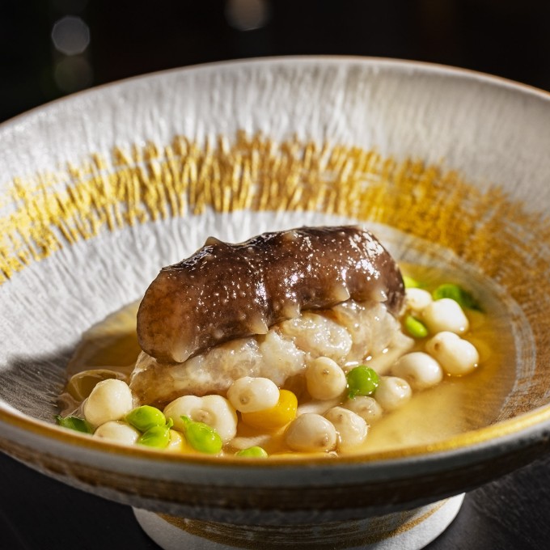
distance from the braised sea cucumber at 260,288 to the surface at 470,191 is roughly 9.7 cm
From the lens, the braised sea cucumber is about 37.6 cm away.
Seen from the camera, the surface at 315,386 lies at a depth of 38.3 cm.
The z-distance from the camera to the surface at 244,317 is 37.3 cm.
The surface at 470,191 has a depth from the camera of 44.9 cm.
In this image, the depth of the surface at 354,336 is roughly 39.5 cm.
